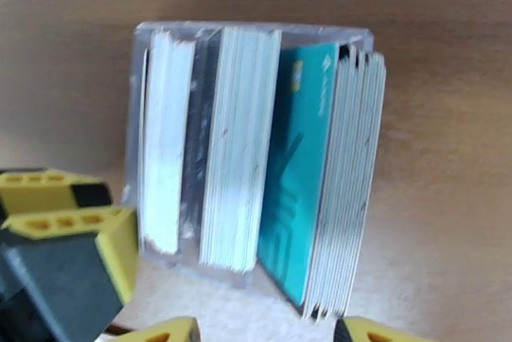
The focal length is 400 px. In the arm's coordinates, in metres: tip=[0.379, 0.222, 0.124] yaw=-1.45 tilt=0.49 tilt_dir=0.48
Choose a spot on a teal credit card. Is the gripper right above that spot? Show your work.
Teal credit card: at (305, 93)
Going straight down, the gripper lands at: (309, 269)
Error right in the image ~ -0.003 m
Error up in the image ~ 0.058 m
Image right, in the arm's axes = (cos(yaw), sin(yaw)) = (cos(-1.45), sin(-1.45)) = (0.121, -0.993)
Image up, in the arm's axes = (-sin(yaw), cos(yaw)) = (0.993, 0.121)
Move = error right * image right + error up * image up = -0.003 * (0.121, -0.993) + 0.058 * (0.993, 0.121) = (0.057, 0.010) m
Target = tip + move = (0.379, 0.222) + (0.057, 0.010) = (0.436, 0.232) m
Length of the move = sqrt(0.057**2 + 0.010**2) = 0.058 m
Lined up (within 0.02 m)? 0.058 >= 0.02, so no
